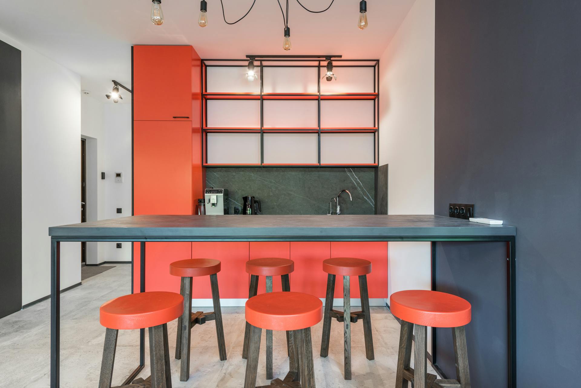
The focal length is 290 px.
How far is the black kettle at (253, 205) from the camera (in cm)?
357.2
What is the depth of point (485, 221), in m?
1.397
